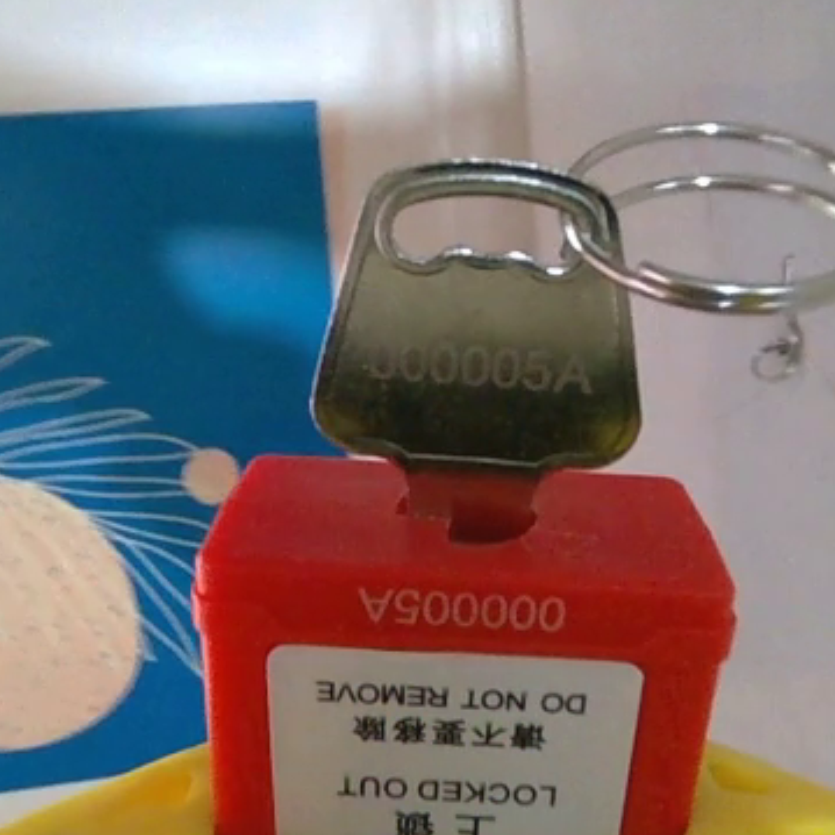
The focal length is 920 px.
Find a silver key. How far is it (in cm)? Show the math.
Pixel: (466, 361)
Opposite edges: (335, 310), (630, 327)
Size in the image = sqrt((630 - 335)^2 + (327 - 310)^2) = 295 px
Physical size: about 2.2 cm
Distance = focal length * physical size / size in the image = 920 * 2.2 / 295 = 6.9 cm
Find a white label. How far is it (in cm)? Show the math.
Pixel: (450, 787)
Opposite edges: (275, 793), (621, 811)
Size in the image = sqrt((621 - 275)^2 + (811 - 793)^2) = 346 px
Physical size: about 2.6 cm
Distance = focal length * physical size / size in the image = 920 * 2.6 / 346 = 6.9 cm
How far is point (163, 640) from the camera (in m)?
0.587
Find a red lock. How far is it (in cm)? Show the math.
Pixel: (461, 724)
Opposite edges: (210, 725), (700, 751)
Size in the image = sqrt((700 - 210)^2 + (751 - 725)^2) = 491 px
Physical size: about 3.6 cm
Distance = focal length * physical size / size in the image = 920 * 3.6 / 491 = 6.7 cm
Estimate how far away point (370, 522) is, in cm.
7.0
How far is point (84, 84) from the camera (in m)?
0.545
